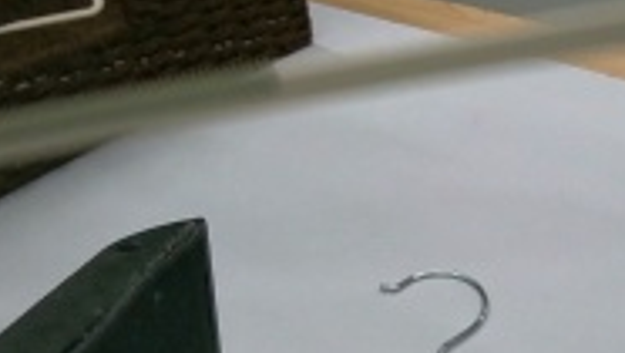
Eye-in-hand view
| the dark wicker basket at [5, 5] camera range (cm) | 44.1 |
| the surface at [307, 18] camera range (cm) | 58.4 |
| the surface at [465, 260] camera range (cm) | 35.3 |
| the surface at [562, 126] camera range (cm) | 43.5 |
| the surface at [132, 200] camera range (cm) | 45.2 |
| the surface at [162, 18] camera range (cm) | 50.6 |
